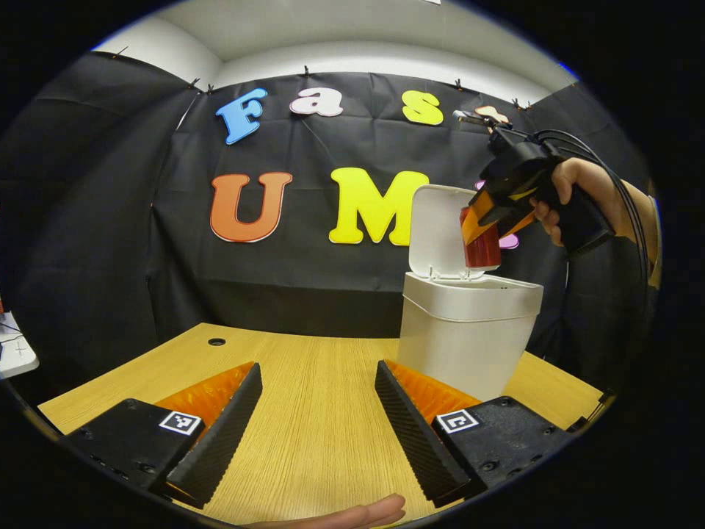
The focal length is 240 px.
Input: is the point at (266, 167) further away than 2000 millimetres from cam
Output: No.
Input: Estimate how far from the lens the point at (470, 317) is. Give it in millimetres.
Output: About 245 millimetres.
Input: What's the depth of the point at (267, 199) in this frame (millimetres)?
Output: About 691 millimetres.
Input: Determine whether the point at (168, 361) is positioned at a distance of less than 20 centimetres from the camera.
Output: No.
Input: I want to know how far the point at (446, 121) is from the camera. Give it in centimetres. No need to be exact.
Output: About 78 centimetres.
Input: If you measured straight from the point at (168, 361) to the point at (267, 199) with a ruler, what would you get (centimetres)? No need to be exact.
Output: About 61 centimetres.
